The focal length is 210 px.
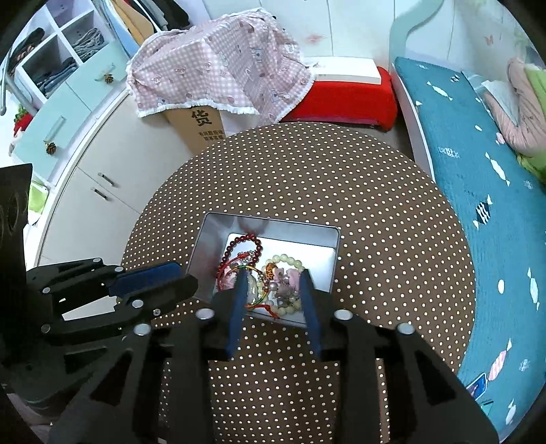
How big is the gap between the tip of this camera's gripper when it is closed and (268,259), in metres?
0.115

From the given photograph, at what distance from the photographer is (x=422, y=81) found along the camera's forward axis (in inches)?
26.96

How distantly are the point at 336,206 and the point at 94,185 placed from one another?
0.879 m

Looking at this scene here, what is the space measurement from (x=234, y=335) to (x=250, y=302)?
0.154m

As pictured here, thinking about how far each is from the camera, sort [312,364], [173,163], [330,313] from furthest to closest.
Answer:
[173,163], [312,364], [330,313]

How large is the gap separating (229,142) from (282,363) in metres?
0.349

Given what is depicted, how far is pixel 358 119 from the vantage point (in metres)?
1.049

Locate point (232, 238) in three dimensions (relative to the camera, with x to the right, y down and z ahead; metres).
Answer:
(-0.052, 0.022, 0.268)

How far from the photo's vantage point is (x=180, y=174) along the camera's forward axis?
0.351m

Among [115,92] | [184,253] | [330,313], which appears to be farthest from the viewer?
[115,92]

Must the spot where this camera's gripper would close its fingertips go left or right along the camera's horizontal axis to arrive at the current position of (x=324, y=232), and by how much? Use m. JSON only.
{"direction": "right", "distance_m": 0.047}

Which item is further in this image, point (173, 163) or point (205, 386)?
point (173, 163)

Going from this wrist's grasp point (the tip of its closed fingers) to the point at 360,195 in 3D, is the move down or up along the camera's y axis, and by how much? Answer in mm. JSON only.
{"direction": "up", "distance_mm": 70}

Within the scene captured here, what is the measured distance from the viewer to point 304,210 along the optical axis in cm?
26.4

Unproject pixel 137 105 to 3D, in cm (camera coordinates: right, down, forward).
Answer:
(-62.5, -53.3, 70.7)

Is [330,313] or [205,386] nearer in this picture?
[205,386]

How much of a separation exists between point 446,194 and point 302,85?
873 millimetres

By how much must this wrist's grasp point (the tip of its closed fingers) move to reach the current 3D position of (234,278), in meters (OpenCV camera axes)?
(-0.046, 0.029, 0.104)

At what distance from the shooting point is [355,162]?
0.903ft

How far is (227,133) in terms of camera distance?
873 mm

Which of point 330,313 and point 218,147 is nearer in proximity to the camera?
point 330,313

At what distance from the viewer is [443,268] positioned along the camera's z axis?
0.186 meters

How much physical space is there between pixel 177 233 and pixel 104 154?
0.699 metres

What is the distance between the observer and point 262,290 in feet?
0.739

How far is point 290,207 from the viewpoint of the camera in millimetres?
270

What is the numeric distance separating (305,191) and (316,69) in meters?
1.044

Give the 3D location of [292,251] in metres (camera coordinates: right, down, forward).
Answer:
(0.023, 0.035, 0.243)
